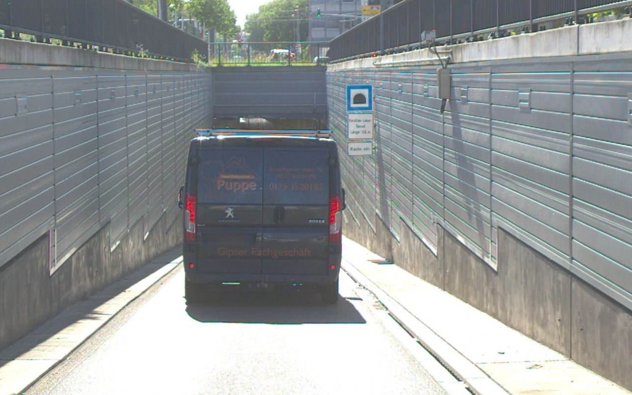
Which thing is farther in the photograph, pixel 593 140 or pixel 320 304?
pixel 320 304

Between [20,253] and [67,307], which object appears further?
[67,307]

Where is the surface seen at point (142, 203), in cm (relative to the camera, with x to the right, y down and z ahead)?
(-296, 11, 2892)

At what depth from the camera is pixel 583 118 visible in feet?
46.1

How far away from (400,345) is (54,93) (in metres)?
4.46

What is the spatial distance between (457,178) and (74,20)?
19.7 ft

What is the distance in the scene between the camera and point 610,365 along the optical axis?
43.0 ft

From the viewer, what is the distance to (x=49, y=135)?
1733 cm

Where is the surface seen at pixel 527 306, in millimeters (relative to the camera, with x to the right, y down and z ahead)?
(2123, 1087, 17117)

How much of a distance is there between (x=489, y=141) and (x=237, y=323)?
12.3 ft

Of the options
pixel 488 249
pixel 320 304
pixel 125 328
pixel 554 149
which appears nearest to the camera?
pixel 554 149

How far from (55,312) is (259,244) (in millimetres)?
3785

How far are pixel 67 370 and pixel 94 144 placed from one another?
810 centimetres

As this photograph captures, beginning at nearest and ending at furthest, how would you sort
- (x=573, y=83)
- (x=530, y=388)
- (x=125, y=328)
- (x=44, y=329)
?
(x=530, y=388)
(x=573, y=83)
(x=44, y=329)
(x=125, y=328)

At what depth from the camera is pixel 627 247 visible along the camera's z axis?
483 inches

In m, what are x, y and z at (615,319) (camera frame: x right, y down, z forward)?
(2.24, 0.91, 12.76)

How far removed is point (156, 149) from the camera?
107ft

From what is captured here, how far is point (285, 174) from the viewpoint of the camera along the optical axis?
21.0 meters

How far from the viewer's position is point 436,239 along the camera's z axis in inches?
1058

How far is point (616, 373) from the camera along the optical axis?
1274cm

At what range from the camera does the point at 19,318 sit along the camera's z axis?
15.1m

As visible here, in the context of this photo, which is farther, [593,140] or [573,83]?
[573,83]

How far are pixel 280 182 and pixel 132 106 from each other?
6752 mm
